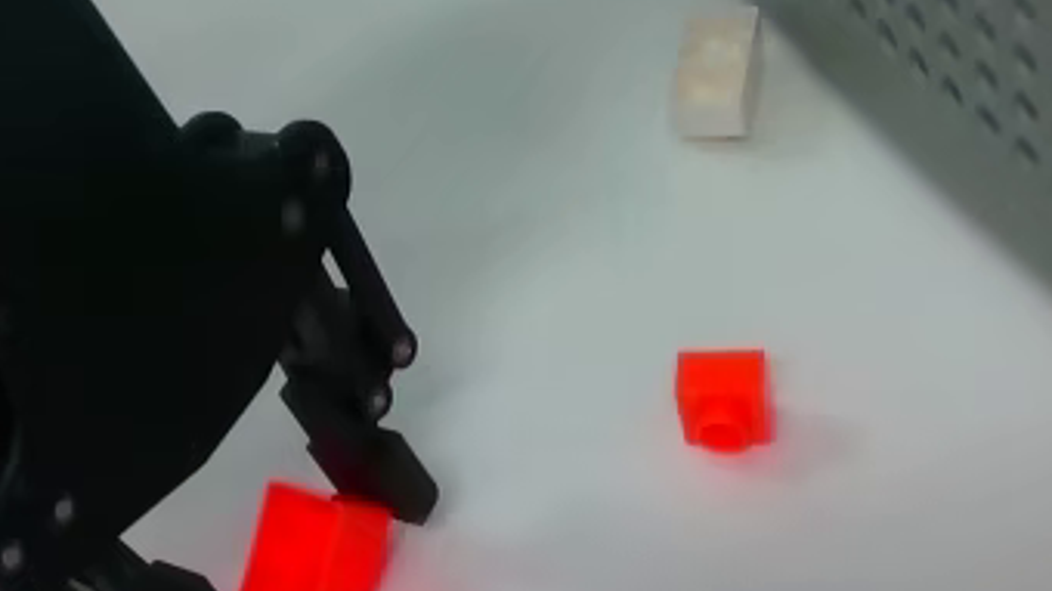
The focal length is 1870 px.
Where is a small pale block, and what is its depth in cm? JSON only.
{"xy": [713, 91], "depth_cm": 39.4}
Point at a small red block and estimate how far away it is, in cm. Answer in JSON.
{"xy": [314, 567], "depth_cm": 32.1}
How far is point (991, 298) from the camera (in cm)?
34.9
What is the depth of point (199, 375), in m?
0.260
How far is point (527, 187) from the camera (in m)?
0.401
